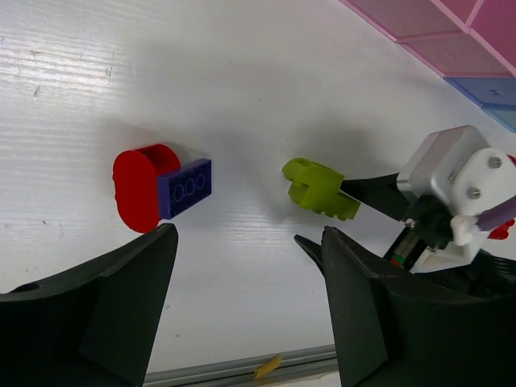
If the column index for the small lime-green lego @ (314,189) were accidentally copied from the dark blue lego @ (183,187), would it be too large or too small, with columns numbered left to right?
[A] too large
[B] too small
B
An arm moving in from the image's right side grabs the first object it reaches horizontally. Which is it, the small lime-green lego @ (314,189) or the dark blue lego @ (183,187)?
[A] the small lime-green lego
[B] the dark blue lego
A
